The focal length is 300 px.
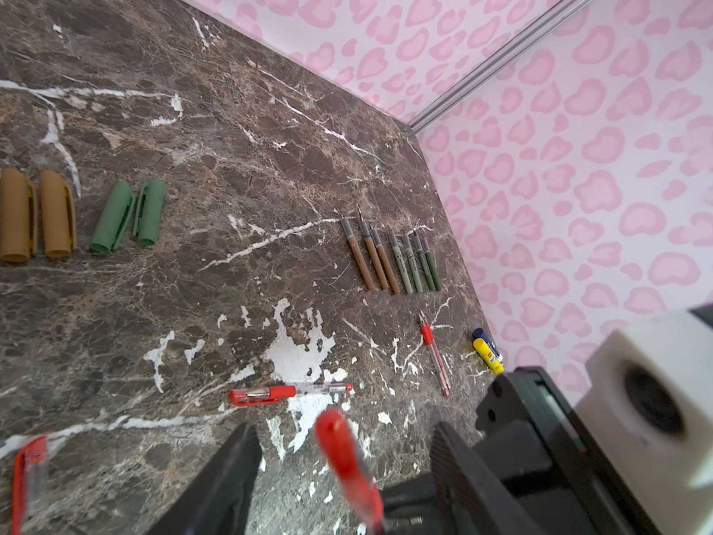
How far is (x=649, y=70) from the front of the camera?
2.051 ft

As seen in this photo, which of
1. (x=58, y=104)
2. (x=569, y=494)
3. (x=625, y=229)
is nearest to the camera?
(x=569, y=494)

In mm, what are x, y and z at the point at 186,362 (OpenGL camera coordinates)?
(-139, -72, -239)

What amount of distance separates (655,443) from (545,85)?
854mm

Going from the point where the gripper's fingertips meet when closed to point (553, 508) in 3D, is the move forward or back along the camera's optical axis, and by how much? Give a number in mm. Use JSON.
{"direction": "forward", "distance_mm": 23}

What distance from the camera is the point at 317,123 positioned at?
503 mm

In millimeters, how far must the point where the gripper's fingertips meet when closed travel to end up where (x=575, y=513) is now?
96

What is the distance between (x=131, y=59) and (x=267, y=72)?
0.648ft

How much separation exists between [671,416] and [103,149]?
36.6 cm

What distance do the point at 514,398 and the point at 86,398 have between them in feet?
0.849

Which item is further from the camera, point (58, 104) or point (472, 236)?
point (472, 236)

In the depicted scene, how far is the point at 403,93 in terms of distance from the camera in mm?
766

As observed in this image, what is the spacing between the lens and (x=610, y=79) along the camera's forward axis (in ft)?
2.167

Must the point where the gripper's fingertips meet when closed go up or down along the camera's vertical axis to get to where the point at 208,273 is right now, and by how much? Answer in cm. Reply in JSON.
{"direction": "up", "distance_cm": 4.5}

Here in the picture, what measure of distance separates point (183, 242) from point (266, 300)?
0.311 ft

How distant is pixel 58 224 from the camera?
197 mm

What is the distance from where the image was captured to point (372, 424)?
0.373 metres

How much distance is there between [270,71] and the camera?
45.4 cm

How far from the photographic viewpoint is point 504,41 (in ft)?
2.397

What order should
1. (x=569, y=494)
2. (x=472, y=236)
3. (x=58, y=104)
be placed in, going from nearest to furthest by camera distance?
1. (x=569, y=494)
2. (x=58, y=104)
3. (x=472, y=236)

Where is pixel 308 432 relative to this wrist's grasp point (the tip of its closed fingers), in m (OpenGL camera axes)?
(-0.045, -0.106, -0.207)

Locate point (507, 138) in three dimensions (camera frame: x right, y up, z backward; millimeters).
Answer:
(385, 311, -787)

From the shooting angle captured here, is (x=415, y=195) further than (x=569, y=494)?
Yes

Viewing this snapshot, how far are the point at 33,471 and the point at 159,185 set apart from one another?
0.662ft

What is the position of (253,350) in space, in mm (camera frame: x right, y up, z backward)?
(-100, -75, -286)

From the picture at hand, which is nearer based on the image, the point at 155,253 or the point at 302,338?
the point at 155,253

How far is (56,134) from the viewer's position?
22.2 cm
